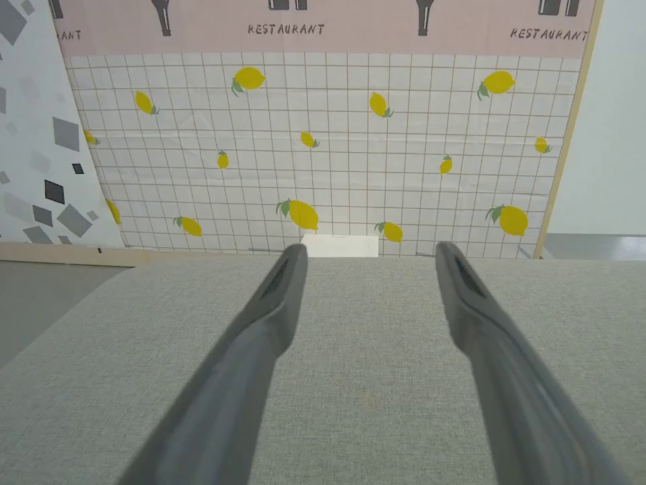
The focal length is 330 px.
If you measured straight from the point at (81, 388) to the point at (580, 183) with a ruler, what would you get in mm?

Roughly 1231 mm.

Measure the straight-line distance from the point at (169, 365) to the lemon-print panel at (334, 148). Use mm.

Roughly 661 mm.

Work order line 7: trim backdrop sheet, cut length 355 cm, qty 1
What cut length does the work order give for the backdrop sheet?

355 cm

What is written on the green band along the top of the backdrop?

The band is pink; it says RESTAURANT.

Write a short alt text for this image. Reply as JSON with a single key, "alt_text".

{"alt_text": "Two grey gripper fingers over an empty grey surface, with a patterned backdrop behind it"}

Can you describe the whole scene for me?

Two grey gripper fingers reach forward over a bare, speckled grey surface. Behind it stands a white grid-lined backdrop printed with yellow lemons, topped by a pink band with lettering. To the left is a white sheet with grey and black angular shapes, and to the right is a plain pale area.

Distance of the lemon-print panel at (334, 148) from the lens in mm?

Roughly 833 mm.

